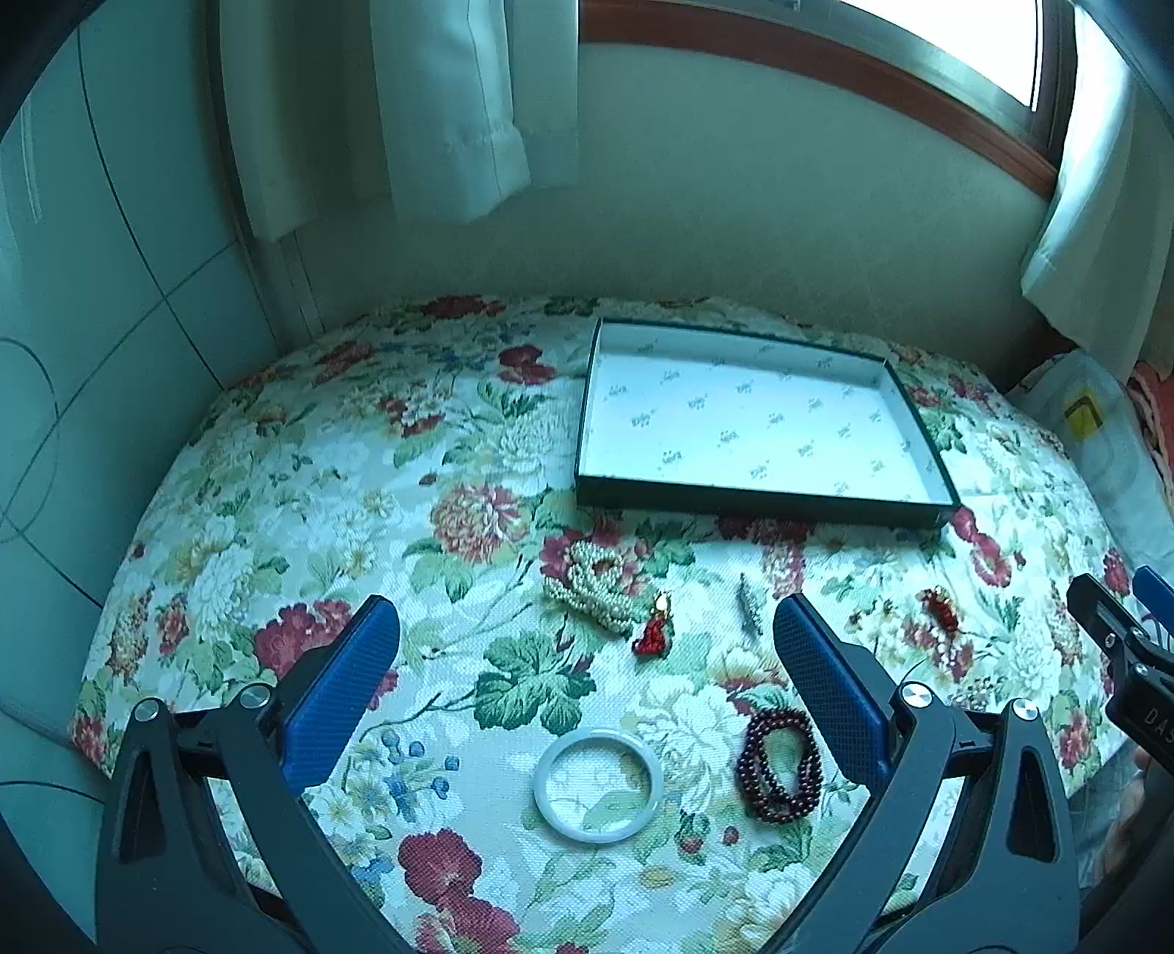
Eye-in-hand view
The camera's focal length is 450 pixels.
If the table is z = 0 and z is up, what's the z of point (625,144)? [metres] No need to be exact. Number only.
0.19

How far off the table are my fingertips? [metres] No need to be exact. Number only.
0.15

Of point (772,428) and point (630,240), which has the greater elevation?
point (630,240)

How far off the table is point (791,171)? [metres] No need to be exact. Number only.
0.18

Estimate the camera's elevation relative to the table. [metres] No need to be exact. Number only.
0.27

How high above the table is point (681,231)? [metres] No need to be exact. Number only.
0.07

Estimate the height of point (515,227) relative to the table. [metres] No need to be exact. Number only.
0.06

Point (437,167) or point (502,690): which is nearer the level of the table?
point (502,690)

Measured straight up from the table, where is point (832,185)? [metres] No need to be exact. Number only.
0.18

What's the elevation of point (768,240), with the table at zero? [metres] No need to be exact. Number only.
0.07

